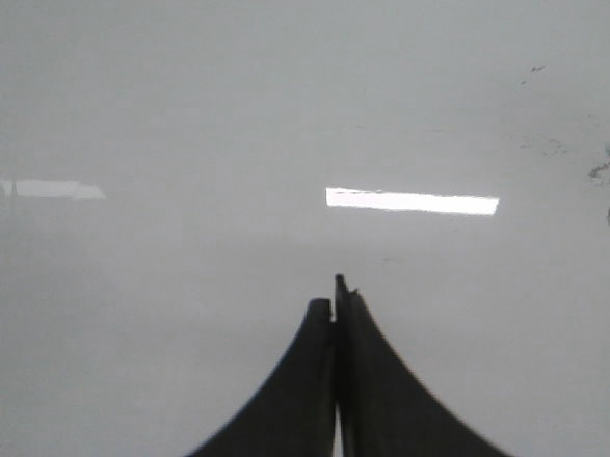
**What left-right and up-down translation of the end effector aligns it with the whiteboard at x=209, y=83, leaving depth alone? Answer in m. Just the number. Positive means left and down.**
0.098, -0.013

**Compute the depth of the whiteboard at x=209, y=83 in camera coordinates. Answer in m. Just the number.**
0.397

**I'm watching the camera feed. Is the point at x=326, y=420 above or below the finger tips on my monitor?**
below

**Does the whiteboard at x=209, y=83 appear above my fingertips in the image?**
yes

